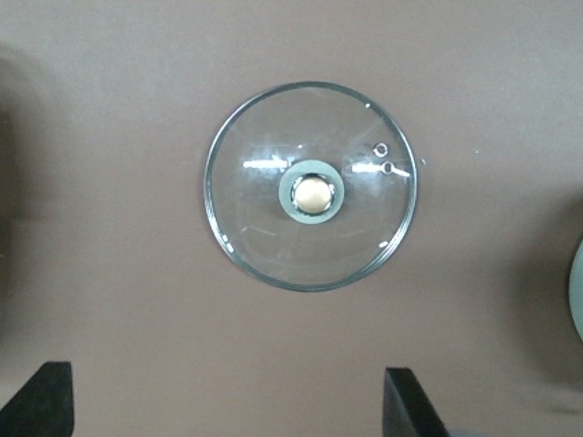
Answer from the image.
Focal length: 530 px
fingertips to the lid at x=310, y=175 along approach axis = 39.2 centimetres
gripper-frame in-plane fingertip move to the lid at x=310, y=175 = 6.0 centimetres right, 4.9 centimetres up
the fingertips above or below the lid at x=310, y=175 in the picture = below
